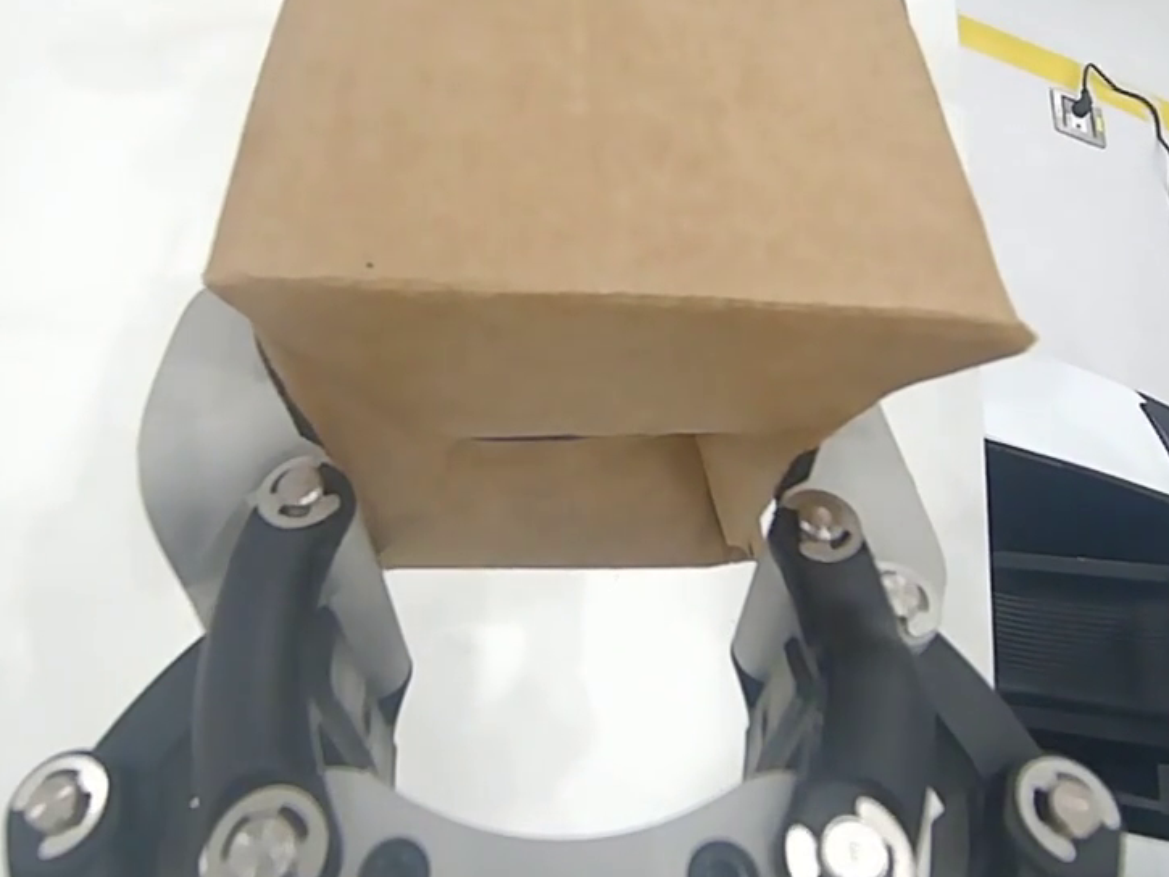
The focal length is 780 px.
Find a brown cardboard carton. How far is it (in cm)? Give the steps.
Position in the image: (602, 199)
Opposite edges: (234, 171), (993, 260)
Span in pixels = √((993 - 234)² + (260 - 171)²) = 764 px
Physical span ≈ 7.4 cm
Distance from the camera = focal length · physical span / span in pixels = 780 · 7.4 / 764 = 7.6 cm
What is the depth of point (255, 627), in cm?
7.5
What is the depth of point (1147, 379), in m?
1.298
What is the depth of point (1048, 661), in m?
0.683
